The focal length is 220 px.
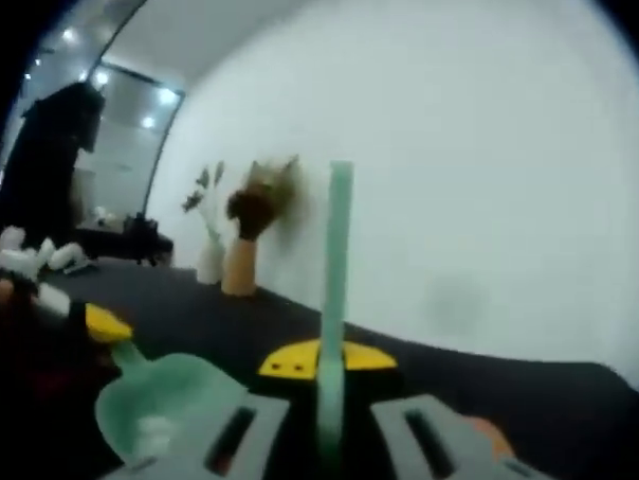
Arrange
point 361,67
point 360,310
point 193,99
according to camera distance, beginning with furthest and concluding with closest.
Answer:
1. point 193,99
2. point 361,67
3. point 360,310

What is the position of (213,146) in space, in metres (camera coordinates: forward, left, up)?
(0.963, 0.545, 0.466)

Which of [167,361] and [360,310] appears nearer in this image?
[167,361]

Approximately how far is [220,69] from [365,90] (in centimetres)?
148.4

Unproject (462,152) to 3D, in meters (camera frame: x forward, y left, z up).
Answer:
(0.361, -0.293, 0.181)

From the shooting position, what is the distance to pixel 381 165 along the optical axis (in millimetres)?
465

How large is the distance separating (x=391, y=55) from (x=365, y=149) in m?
0.35

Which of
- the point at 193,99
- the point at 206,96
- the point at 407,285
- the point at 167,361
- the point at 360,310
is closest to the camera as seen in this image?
the point at 167,361

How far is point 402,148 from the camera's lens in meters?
0.44

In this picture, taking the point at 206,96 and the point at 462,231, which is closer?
the point at 462,231

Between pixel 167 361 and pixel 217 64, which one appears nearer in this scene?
pixel 167 361

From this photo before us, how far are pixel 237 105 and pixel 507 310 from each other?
4.145 ft

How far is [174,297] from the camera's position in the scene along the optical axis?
1.238ft

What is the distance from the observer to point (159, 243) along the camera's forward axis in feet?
3.43

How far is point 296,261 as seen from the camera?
574 millimetres

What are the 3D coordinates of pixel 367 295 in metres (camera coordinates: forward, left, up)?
(0.456, -0.102, -0.118)

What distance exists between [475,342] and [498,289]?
0.366ft

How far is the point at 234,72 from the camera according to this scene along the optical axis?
1043 millimetres

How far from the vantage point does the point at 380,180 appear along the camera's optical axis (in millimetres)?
464

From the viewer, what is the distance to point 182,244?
1032 millimetres

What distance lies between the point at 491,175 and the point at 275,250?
0.57m

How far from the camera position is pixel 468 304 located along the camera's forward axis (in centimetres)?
33.7

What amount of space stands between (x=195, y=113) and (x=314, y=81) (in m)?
1.22
